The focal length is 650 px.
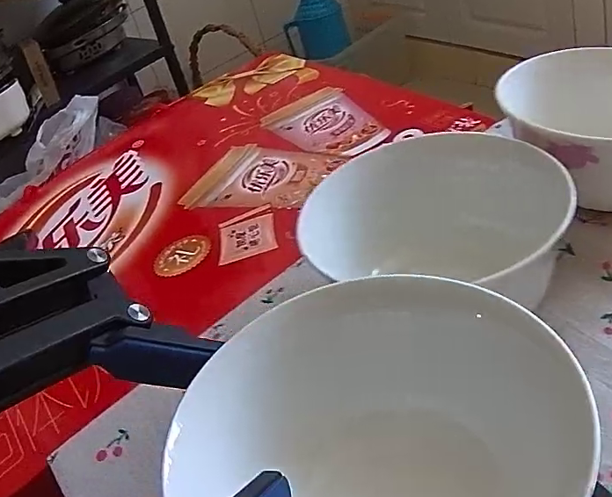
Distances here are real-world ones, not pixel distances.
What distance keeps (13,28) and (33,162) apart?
1.703ft

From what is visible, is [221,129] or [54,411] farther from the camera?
[221,129]

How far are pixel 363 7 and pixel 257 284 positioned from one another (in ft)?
5.391

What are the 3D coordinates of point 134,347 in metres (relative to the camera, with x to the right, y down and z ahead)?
(-0.049, 0.026, 0.179)

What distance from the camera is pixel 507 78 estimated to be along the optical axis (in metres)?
0.313

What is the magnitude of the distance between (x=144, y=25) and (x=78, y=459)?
1439 mm

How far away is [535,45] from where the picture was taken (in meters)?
1.437

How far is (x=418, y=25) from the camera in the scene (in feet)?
5.638

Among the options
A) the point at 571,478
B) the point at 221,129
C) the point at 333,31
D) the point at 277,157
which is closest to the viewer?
the point at 571,478

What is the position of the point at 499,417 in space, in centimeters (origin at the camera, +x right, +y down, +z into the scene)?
(4.9, 4.3, 15.8)

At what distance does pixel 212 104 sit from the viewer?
1.942ft

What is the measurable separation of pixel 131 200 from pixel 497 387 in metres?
0.400

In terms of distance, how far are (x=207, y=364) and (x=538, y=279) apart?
125 mm

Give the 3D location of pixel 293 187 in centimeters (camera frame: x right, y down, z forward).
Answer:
(-0.9, -4.1, 44.2)

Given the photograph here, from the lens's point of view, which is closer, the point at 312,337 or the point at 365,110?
the point at 312,337

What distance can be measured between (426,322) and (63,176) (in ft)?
1.607

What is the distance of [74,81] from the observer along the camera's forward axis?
1.273 meters

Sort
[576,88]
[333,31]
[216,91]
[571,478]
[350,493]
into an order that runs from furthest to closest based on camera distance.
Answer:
[333,31] > [216,91] > [576,88] > [350,493] > [571,478]

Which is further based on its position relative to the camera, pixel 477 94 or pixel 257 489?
pixel 477 94

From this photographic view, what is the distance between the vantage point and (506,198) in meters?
0.270

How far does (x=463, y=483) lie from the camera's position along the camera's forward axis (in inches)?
6.21

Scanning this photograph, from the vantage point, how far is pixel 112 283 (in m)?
0.194

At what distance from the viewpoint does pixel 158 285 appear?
1.311 feet
